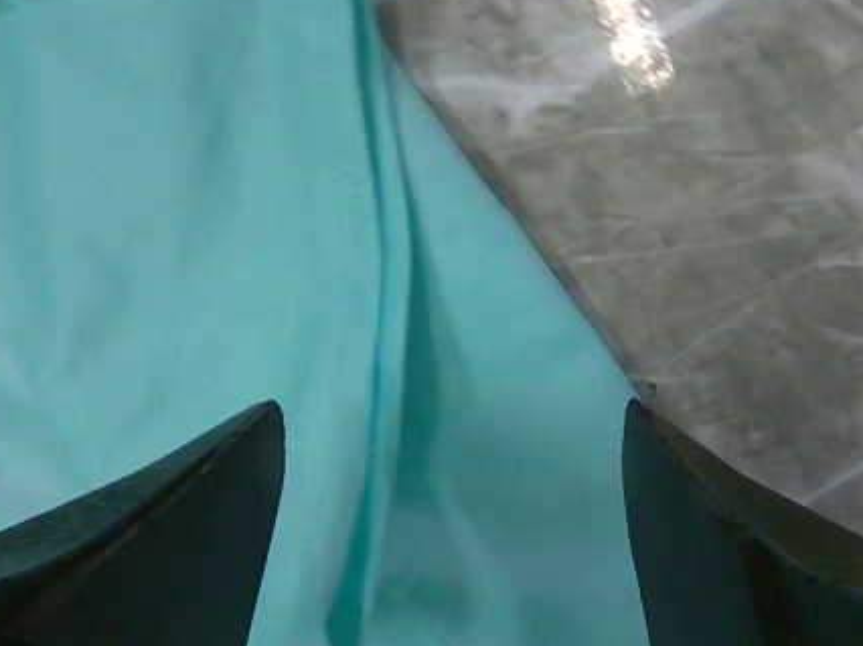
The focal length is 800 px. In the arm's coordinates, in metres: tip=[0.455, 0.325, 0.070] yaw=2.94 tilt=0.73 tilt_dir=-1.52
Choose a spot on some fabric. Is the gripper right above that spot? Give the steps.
Fabric: at (140, 195)
Spot straight below the gripper: (494, 373)
Error right in the image ~ -0.086 m
Error up in the image ~ 0.041 m
Image right, in the arm's axes = (cos(yaw), sin(yaw)) = (cos(2.94), sin(2.94)) = (-0.980, 0.200)
Image up, in the arm's axes = (-sin(yaw), cos(yaw)) = (-0.200, -0.980)
Move = error right * image right + error up * image up = -0.086 * (-0.980, 0.200) + 0.041 * (-0.200, -0.980) = (0.076, -0.057) m
Target = tip + move = (0.455, 0.325) + (0.076, -0.057) = (0.531, 0.268) m
Distance to move = sqrt(0.076**2 + (-0.057)**2) = 0.095 m
Lined up (within 0.02 m)? 0.095 >= 0.02, so no
